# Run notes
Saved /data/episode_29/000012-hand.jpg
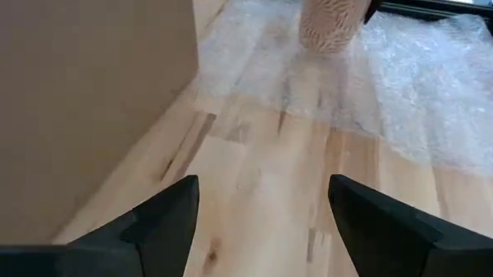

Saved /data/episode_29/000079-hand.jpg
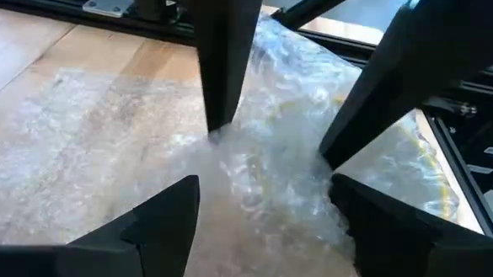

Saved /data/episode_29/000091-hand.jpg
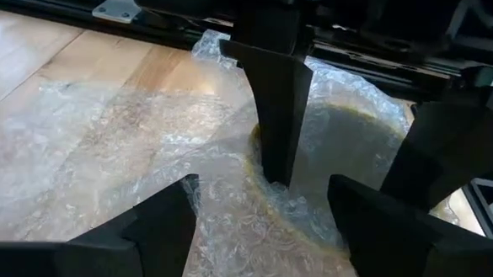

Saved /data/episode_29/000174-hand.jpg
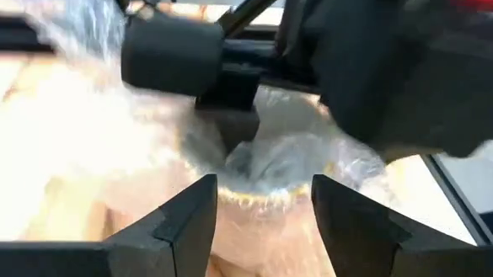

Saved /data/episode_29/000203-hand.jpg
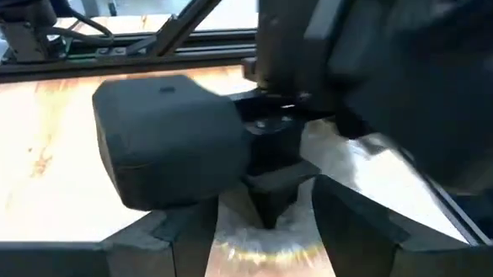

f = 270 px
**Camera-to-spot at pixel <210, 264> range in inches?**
The spot at pixel <210, 264> sits about 7.9 in away.

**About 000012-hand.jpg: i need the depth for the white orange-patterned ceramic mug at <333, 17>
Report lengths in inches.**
12.9 in.

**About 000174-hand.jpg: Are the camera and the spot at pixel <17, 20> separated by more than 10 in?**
Yes.

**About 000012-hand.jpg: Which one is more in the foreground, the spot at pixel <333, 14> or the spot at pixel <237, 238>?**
The spot at pixel <237, 238> is closer to the camera.

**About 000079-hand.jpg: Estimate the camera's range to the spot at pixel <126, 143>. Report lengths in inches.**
That's 8.9 in.

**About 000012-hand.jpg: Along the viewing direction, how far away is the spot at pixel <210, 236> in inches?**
Somewhere near 8.4 in.

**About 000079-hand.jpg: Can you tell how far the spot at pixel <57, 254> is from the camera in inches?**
Its depth is about 1.4 in.

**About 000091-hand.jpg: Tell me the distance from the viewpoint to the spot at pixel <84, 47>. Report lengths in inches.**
It's about 12.6 in away.

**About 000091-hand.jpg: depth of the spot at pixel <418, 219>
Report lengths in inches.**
The spot at pixel <418, 219> sits about 2.7 in away.

